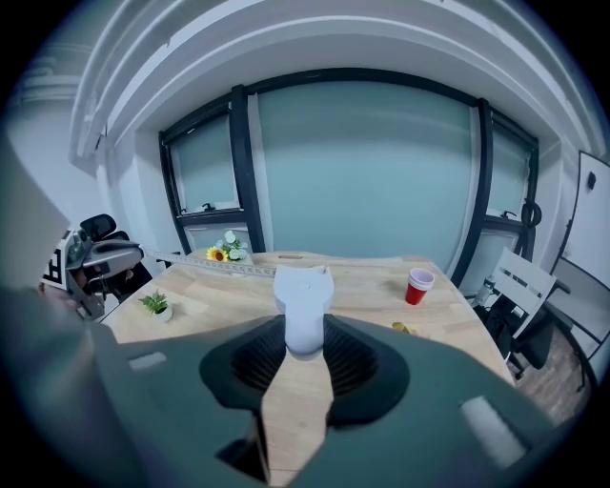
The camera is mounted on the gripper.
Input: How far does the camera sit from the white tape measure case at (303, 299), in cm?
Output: 11.3
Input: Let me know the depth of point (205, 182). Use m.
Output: 0.996
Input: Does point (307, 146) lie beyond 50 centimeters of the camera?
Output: Yes
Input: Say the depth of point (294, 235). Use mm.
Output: 1064
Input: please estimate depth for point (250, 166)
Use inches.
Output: 33.0
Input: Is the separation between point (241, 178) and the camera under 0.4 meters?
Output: No
